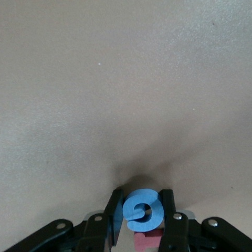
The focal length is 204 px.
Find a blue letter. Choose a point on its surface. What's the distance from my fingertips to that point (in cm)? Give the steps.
Where the fingertips would meet: at (142, 200), depth ≈ 16.4 cm
Blue letter: at (143, 210), depth ≈ 14.7 cm
Ahead = object depth − fingertip depth = 14.7 − 16.4 = -1.7 cm
Right of the fingertips ≈ 0.1 cm
Down from the fingertips ≈ 0.1 cm
Total distance = √(ahead² + right² + down²) = √((-1.7)² + 0.1² + 0.1²) = 1.7 cm
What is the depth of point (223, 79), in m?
0.142
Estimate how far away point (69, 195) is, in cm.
15.6
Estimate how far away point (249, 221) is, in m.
0.159
